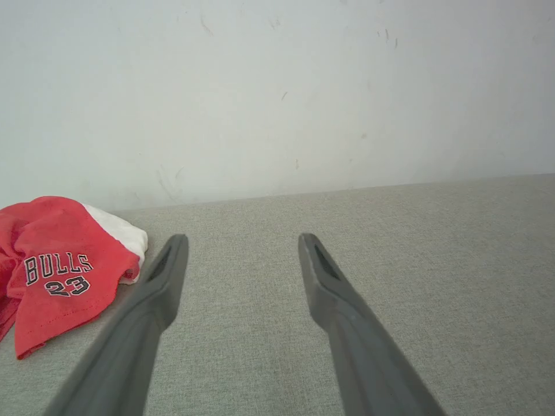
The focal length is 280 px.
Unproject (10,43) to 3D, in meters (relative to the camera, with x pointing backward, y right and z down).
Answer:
(-0.372, -0.387, -0.242)

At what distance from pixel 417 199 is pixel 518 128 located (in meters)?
0.366

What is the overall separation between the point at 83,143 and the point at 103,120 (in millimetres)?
60

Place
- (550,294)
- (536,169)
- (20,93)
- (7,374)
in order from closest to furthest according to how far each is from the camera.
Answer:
(7,374)
(550,294)
(20,93)
(536,169)

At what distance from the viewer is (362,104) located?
51.7 cm

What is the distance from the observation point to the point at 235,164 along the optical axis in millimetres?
540

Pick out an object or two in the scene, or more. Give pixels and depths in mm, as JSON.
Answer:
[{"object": "garment", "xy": [0, 278], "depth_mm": 240}]

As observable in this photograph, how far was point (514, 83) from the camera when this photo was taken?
541mm

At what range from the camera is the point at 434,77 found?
0.512m

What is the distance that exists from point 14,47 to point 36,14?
6.0cm

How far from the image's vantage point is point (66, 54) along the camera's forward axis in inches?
15.54

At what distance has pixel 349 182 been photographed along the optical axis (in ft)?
1.981

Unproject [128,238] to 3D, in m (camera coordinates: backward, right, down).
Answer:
(-0.318, -0.175, 0.035)

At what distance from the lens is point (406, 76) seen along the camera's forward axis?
0.504 m

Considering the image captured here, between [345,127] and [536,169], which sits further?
[536,169]

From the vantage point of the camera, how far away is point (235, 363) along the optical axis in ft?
0.688

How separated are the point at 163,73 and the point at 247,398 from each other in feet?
1.481

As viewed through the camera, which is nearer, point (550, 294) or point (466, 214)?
point (550, 294)
